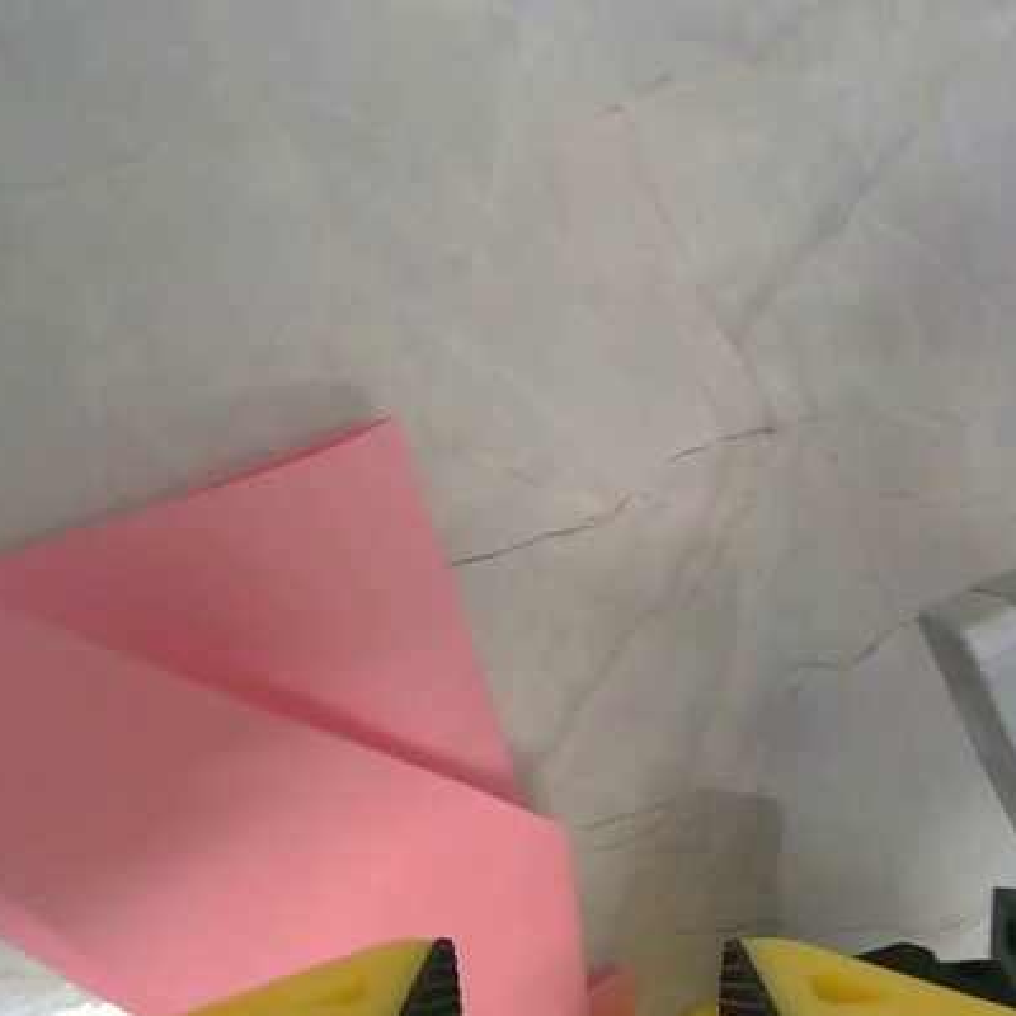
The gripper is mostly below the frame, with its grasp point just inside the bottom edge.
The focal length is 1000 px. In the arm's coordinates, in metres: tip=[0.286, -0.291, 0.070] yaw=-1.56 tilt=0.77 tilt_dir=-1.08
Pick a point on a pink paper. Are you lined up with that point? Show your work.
Pink paper: at (173, 839)
Where the gripper would land if lowered straight down: (331, 843)
Gap right in the image ≈ -0.020 m
Gap up in the image ≈ 0.005 m
Image right, in the arm's axes = (cos(yaw), sin(yaw)) = (cos(-1.56), sin(-1.56)) = (0.011, -1.000)
Image up, in the arm's axes = (-sin(yaw), cos(yaw)) = (1.000, 0.011)
Move = gap right × image right + gap up × image up = -0.020 × (0.011, -1.000) + 0.005 × (1.000, 0.011) = (0.005, 0.020) m
Target = tip + move = (0.286, -0.291) + (0.005, 0.020) = (0.291, -0.271) m
Length of the move = √(0.005² + 0.020²) = 0.021 m
Lined up (within 0.02 m)? 0.021 ≥ 0.02, so no
